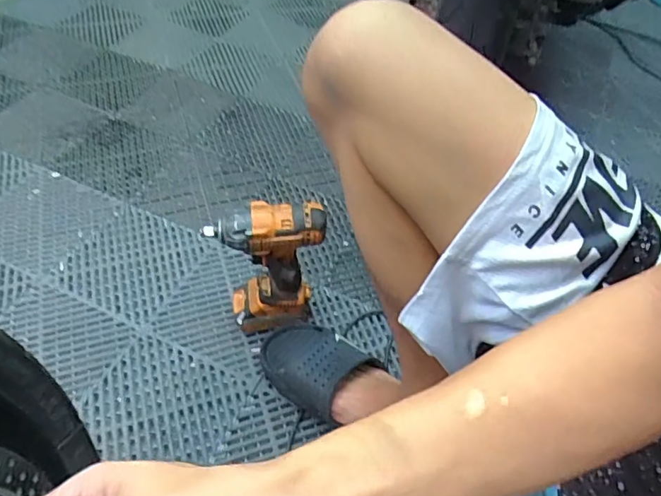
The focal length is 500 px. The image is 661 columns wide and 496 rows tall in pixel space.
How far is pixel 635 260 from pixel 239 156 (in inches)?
31.98

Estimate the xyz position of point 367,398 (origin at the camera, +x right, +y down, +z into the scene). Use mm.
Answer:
(47, 188, 635)

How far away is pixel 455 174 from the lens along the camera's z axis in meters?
0.362

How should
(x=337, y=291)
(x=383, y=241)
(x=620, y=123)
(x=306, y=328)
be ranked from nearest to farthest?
(x=383, y=241) → (x=306, y=328) → (x=337, y=291) → (x=620, y=123)

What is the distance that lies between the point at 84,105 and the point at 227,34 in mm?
425

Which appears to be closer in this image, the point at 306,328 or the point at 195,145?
the point at 306,328

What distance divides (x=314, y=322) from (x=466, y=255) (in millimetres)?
448

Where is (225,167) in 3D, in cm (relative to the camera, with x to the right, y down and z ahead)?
(-21.0, -16.2, 102.1)

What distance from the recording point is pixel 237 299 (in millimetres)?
774

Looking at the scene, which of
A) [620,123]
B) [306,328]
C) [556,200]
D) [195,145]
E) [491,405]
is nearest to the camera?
[491,405]

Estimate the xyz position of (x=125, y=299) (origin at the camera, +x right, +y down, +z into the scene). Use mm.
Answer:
(-323, 81, 811)

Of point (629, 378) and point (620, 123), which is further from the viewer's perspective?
point (620, 123)

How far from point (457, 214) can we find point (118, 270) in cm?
65.1

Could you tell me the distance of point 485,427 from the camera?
0.250 meters

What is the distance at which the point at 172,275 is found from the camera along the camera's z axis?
2.785ft

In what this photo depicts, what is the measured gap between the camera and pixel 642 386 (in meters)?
0.269

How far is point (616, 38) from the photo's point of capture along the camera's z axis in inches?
56.05

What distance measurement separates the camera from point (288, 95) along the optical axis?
117.0cm

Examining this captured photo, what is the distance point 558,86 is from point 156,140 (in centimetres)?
96.2

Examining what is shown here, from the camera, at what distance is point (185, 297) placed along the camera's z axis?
824 mm

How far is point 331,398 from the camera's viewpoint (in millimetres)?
647

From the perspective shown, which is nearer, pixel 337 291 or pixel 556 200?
pixel 556 200

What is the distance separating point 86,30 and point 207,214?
29.65 inches
